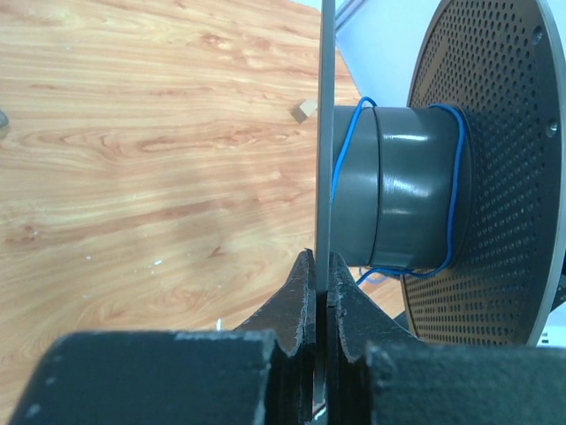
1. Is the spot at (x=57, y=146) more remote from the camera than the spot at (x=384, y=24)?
nope
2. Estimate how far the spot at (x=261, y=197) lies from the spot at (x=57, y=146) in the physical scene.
25.8 centimetres
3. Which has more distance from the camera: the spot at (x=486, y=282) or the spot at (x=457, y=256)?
the spot at (x=457, y=256)
